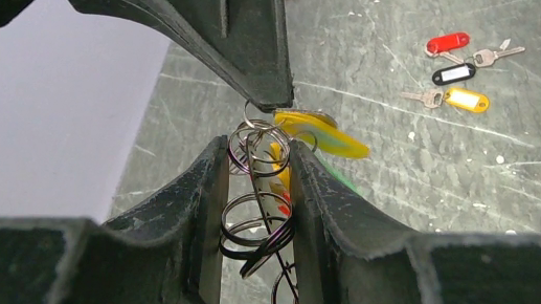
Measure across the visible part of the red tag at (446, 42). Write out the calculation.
Physical size ≈ 5.1 cm
Endpoints: (427, 48), (469, 37)
Size in the image = √((469 − 427)² + (48 − 37)²) = 43 px
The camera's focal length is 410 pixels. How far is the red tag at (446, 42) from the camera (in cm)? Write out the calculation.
Distance from the camera = focal length × physical size / size in the image = 410 × 5.1 / 43 = 48.6 cm
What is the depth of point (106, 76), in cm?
72.3
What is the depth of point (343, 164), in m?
0.50
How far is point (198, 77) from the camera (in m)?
0.74
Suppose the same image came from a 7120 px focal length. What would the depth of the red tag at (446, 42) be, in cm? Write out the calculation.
Distance from the camera = focal length × physical size / size in the image = 7120 × 5.1 / 43 = 844.5 cm
